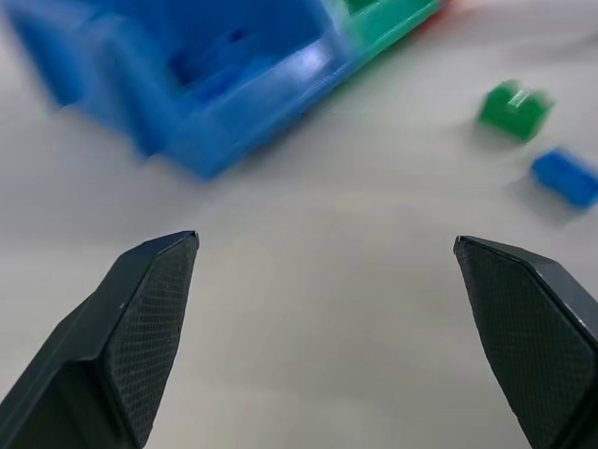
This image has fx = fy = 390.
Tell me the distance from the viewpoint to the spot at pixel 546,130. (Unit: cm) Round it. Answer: 22 centimeters
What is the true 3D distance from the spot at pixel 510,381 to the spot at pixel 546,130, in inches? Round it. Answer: 8 inches
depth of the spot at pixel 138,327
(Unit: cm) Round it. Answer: 7 centimeters
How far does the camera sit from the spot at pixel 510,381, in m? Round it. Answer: 0.08 meters
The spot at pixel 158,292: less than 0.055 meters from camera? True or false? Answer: false
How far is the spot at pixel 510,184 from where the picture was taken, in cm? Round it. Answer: 19 centimeters
